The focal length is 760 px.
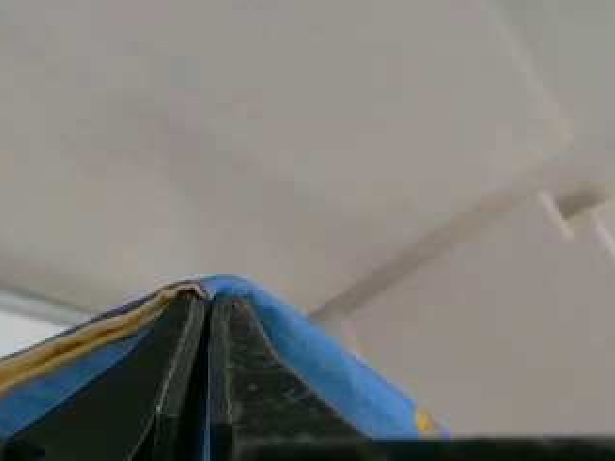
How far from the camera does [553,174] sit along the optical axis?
1053 millimetres

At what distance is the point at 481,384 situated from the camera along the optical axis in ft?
3.239

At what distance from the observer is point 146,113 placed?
662 millimetres

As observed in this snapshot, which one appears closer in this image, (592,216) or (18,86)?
(18,86)

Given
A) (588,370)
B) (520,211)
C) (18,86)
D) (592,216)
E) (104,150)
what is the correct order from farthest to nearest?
(592,216)
(520,211)
(588,370)
(104,150)
(18,86)

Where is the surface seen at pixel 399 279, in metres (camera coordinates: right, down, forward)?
(0.128, 0.069, 1.094)

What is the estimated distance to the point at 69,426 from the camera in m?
0.080

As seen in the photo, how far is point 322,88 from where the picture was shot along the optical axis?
2.381 feet

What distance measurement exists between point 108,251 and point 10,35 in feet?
1.054

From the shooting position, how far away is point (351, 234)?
980 millimetres

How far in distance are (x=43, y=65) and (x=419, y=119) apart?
16.23 inches

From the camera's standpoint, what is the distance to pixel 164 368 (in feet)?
0.328

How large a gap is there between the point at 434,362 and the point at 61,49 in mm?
663

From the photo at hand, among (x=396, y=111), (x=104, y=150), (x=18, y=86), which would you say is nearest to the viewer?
(x=18, y=86)

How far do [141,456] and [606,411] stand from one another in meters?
0.919

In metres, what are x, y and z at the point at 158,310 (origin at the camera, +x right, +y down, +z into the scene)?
(-0.028, 0.015, 0.143)

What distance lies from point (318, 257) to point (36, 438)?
0.922 meters

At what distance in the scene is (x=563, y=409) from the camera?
0.925 m

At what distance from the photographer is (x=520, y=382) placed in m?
0.961

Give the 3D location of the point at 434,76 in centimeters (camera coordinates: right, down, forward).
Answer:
(12.7, -15.5, 78.2)

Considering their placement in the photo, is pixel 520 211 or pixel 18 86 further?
pixel 520 211

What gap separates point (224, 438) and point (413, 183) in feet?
2.850

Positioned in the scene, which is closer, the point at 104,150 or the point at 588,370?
the point at 104,150
